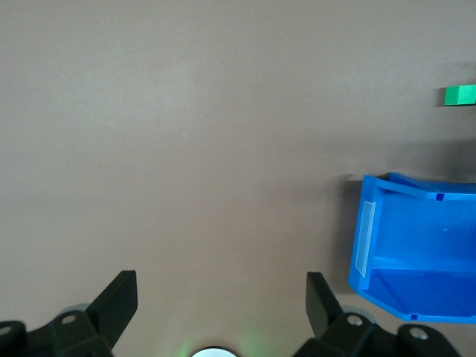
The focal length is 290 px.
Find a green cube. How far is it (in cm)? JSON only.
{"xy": [459, 96], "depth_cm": 52.2}
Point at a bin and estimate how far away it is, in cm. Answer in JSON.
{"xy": [368, 238], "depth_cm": 55.0}
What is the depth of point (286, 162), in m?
0.591
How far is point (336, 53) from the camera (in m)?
0.542
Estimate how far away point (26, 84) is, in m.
0.570
